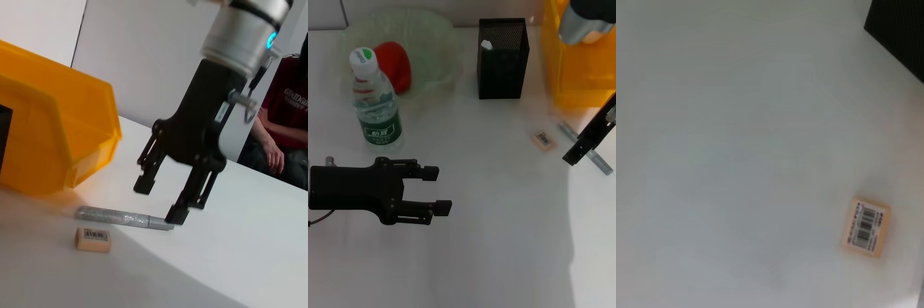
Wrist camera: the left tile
- Of point column 303, row 117 and the yellow trash can near column 44, row 135, is the latter farther from the camera? (Y/N)
- N.
- Say whether point column 162, row 255 is located less than 1 m from the camera that shot this. (Y/N)
- Y.
- farther from camera: the silver art knife near column 114, row 216 than the beige eraser near column 92, row 238? (Y/N)
- Y.
- Let me know how far beyond point column 92, row 162 point column 303, row 233 sits along the viewing direction. Roughly is fine.
- 0.12 m.
- dist the yellow trash can near column 44, row 135 to the silver art knife near column 114, row 216? Roughly is fine.
- 0.12 m.
- distance camera point column 201, row 100
Roughly is fine.
- 0.33 m.
- Point column 103, row 124 — depth? Roughly is fine.
- 0.51 m.
- Give me the depth of point column 288, row 219. Roughly is fine.
- 0.60 m.
